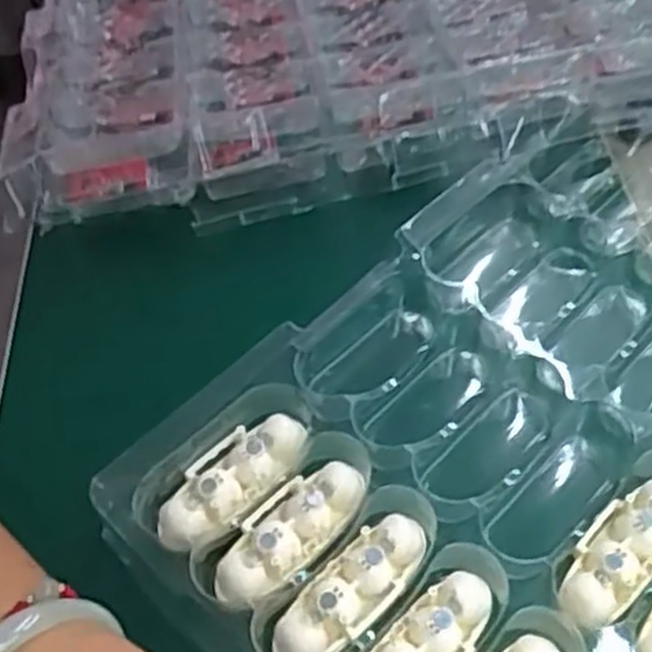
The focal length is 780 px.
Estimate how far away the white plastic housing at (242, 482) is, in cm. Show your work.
Endpoints: (162, 545), (295, 419)
Physical span ≈ 6.8 cm
Span in the image = √((295 − 162)² + (545 − 419)²) = 183 px
Distance = focal length × physical span ÷ span in the image = 780 × 6.8 ÷ 183 = 29.0 cm
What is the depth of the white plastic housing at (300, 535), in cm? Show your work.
Endpoints: (220, 603), (357, 469)
Physical span ≈ 6.9 cm
Span in the image = √((357 − 220)² + (603 − 469)²) = 192 px
Distance = focal length × physical span ÷ span in the image = 780 × 6.9 ÷ 192 = 28.0 cm
